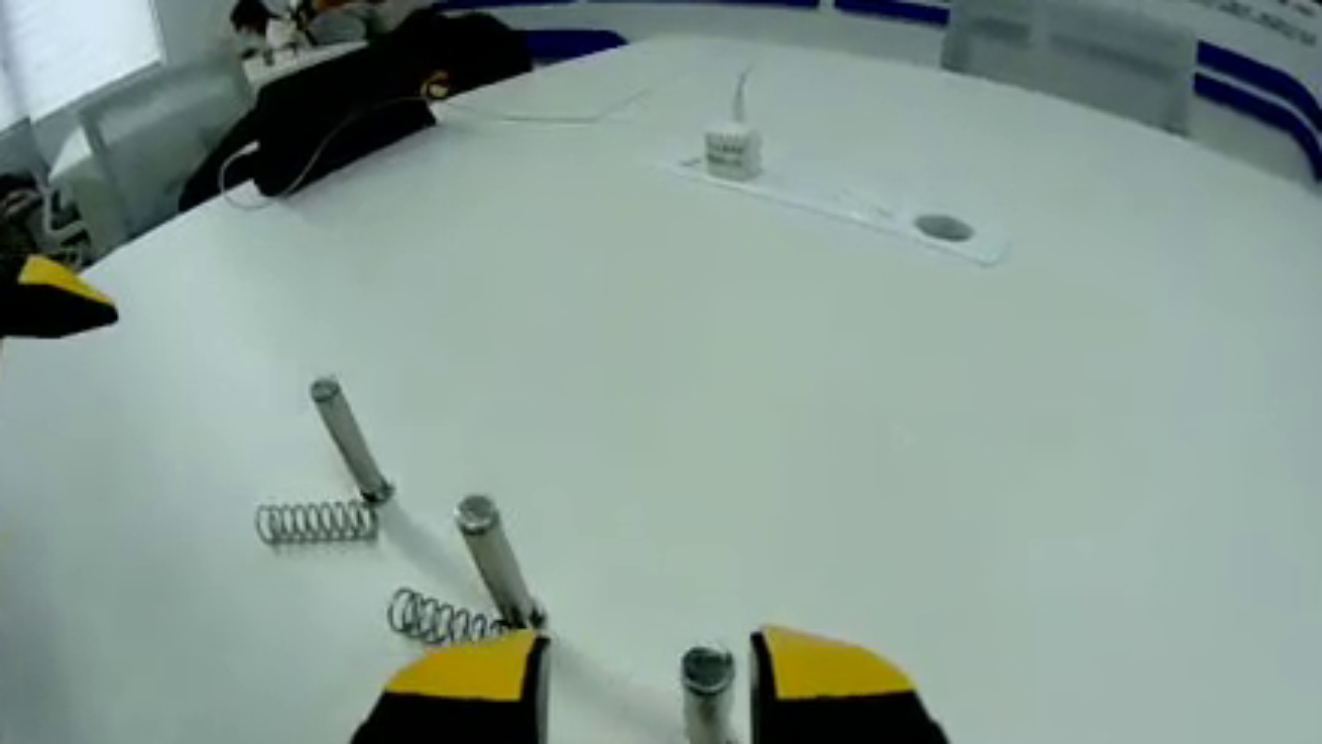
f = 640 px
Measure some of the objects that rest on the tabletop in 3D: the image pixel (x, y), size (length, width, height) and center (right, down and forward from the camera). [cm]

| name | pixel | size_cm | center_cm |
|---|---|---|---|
| silver metal pin | [479, 521] | [1.1, 0.9, 5.7] | [-4.5, 6.1, 17.7] |

